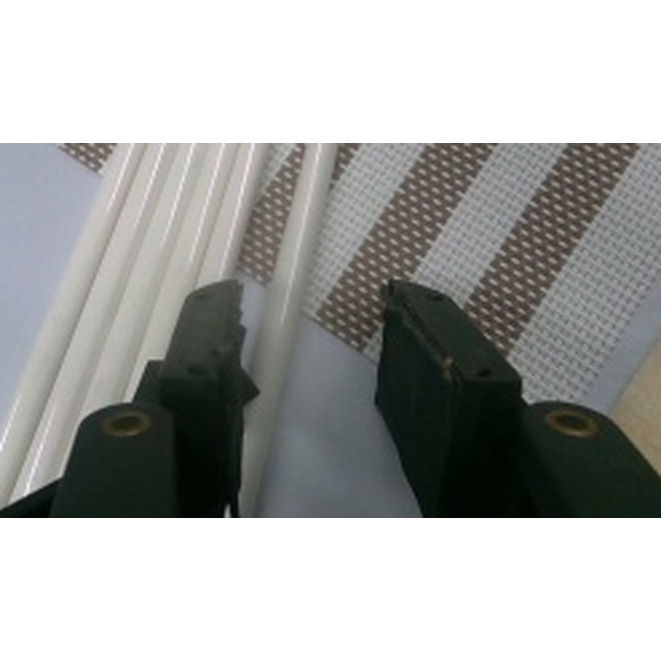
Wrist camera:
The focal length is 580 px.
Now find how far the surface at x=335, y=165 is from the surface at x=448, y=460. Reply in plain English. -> 2.7 inches or so.
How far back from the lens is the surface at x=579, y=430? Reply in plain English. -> 2.8 inches, roughly.
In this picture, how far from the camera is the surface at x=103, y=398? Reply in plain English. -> About 4.5 inches.
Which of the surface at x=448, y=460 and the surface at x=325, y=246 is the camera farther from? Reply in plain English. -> The surface at x=325, y=246, by depth.
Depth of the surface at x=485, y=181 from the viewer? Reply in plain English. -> 4.7 inches.
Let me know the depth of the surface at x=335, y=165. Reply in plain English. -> The surface at x=335, y=165 sits about 4.7 inches away.
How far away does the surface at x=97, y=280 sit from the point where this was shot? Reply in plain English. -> Depth: 4.5 inches.
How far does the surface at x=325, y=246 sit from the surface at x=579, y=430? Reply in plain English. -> Around 2.4 inches.
